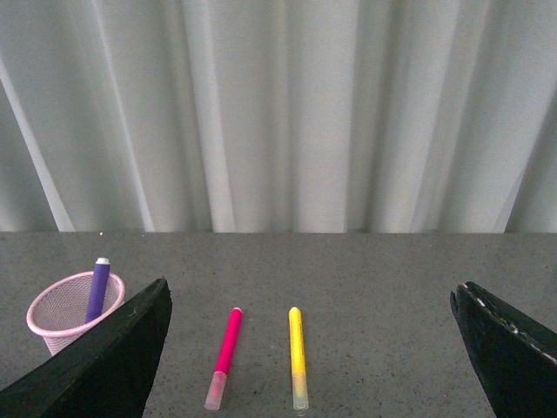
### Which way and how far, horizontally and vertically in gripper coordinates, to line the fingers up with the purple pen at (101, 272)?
Move 196 mm left and 167 mm down.

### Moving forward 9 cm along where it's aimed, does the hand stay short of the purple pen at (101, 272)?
yep

